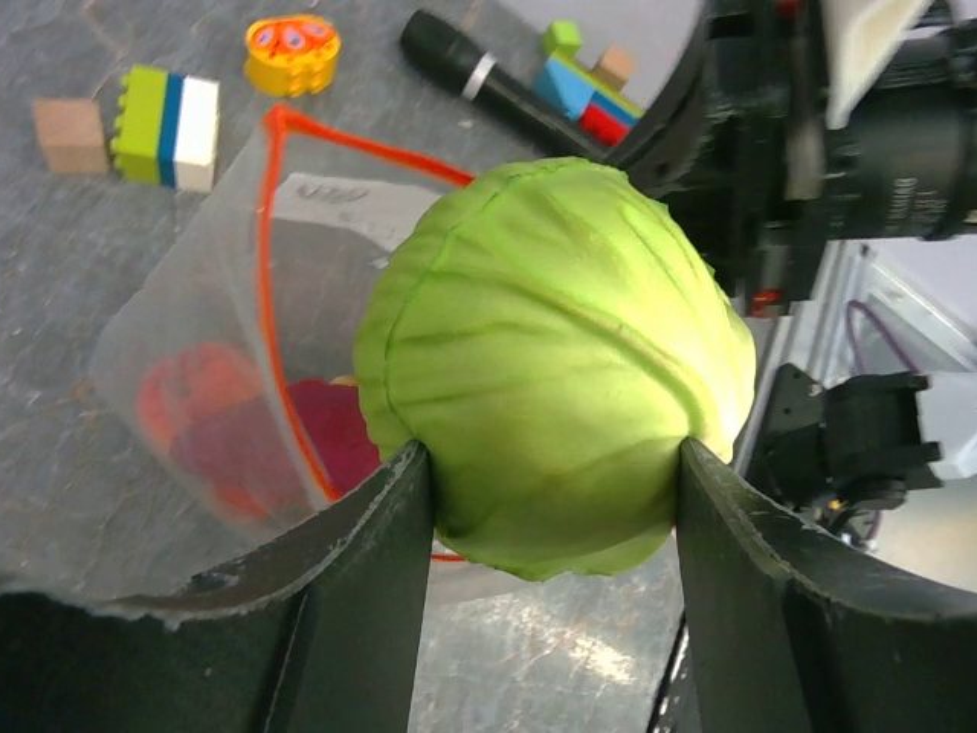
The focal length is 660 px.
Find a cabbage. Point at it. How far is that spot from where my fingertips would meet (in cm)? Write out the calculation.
Where the fingertips would meet: pixel (557, 451), depth ≈ 14.9 cm
Cabbage: pixel (556, 367), depth ≈ 12.7 cm
Ahead = object depth - fingertip depth = 12.7 - 14.9 = -2.2 cm
Right of the fingertips ≈ 0.0 cm
Down from the fingertips ≈ -1.9 cm
Distance = √(ahead² + right² + down²) = √((-2.2)² + 0.0² + (-1.9)²) = 2.9 cm
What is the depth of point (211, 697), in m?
0.054
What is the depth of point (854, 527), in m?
0.559
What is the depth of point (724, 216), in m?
0.216
